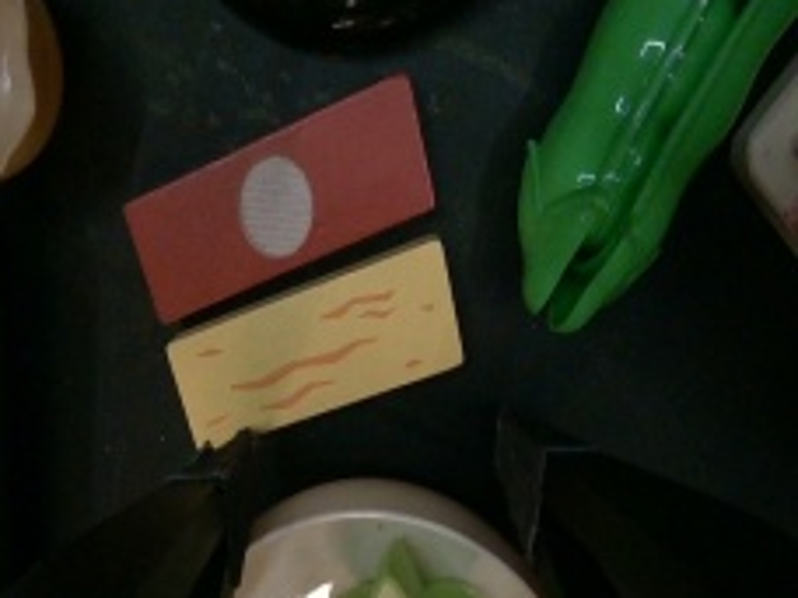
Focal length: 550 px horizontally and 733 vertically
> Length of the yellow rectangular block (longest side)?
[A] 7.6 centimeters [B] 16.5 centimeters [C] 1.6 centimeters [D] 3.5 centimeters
[A] 7.6 centimeters
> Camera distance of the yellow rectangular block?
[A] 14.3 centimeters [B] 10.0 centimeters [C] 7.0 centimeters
[A] 14.3 centimeters
